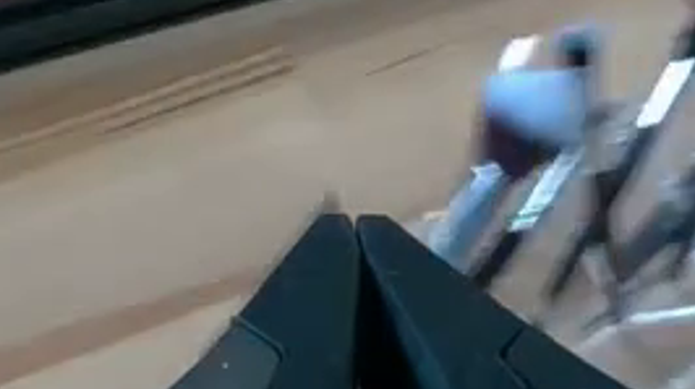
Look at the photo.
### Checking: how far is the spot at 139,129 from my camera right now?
About 27.3 centimeters.

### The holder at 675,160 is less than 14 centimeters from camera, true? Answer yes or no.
No.

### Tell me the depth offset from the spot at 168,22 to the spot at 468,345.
About -20.8 centimeters.

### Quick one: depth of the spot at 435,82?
About 30.6 centimeters.

